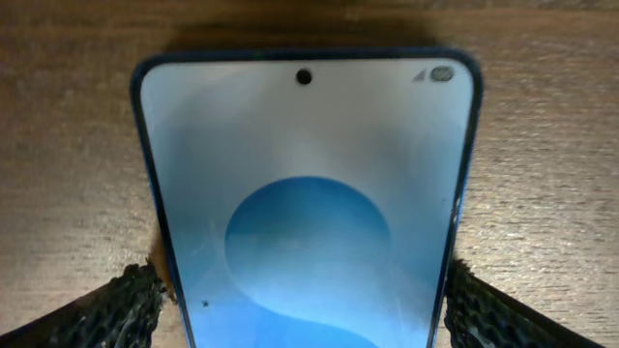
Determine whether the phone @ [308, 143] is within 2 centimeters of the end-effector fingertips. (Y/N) N
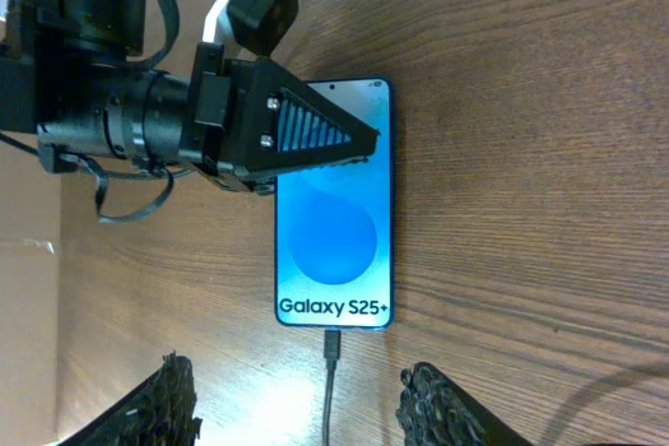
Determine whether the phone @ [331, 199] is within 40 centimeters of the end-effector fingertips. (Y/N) Y
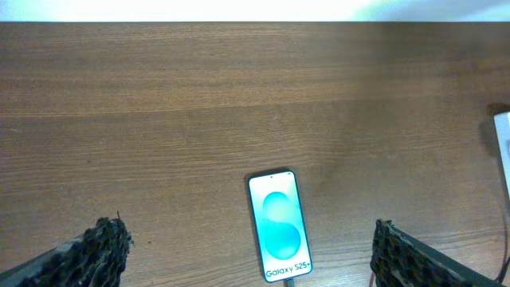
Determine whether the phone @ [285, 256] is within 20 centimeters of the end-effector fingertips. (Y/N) N
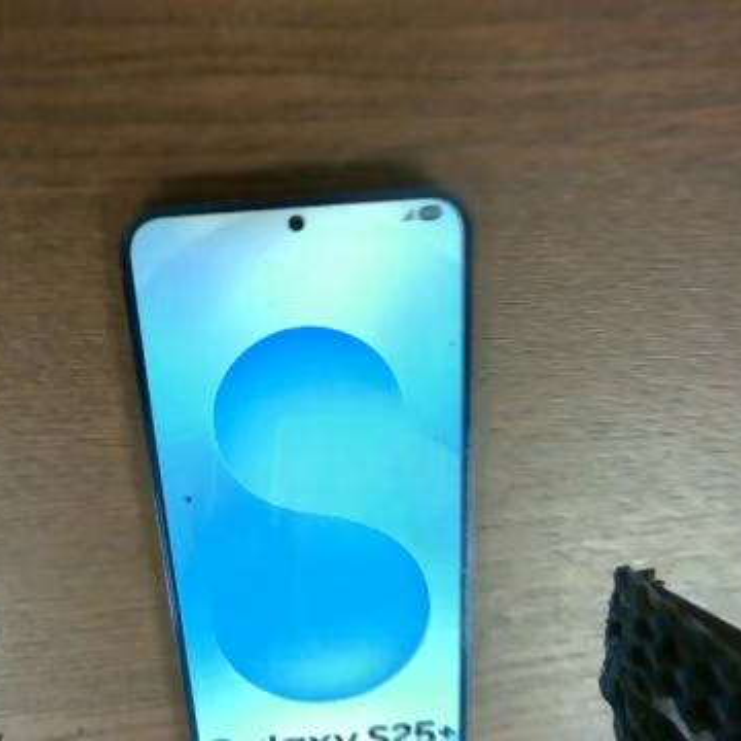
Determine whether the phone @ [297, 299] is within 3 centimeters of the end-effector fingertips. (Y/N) N
